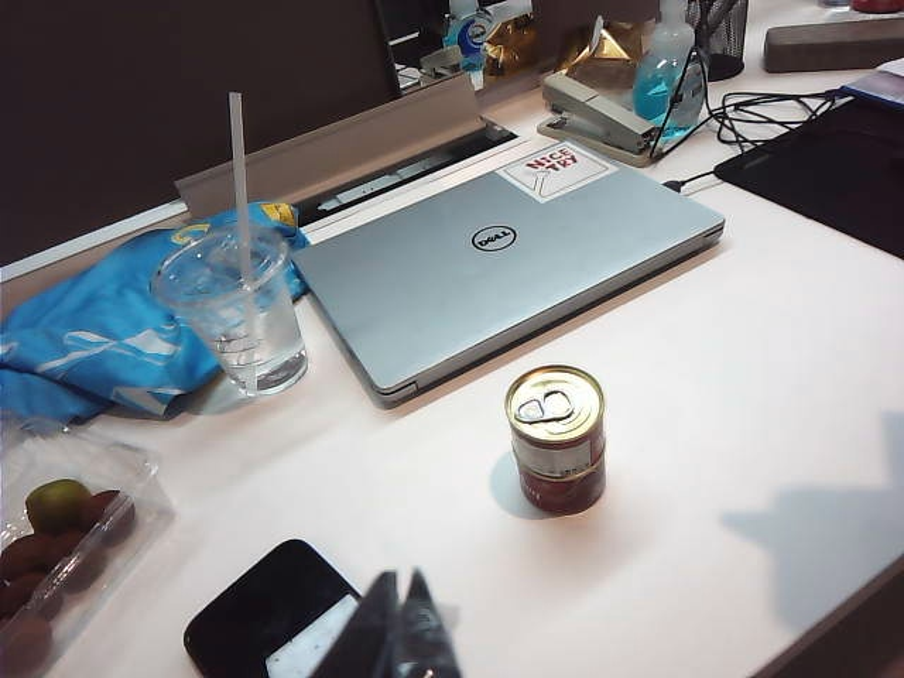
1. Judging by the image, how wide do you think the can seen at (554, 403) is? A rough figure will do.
roughly 2 inches
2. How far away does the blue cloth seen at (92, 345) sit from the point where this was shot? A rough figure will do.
roughly 20 inches
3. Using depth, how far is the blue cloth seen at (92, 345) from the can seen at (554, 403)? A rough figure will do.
roughly 15 inches
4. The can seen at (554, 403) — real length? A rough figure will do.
roughly 3 inches
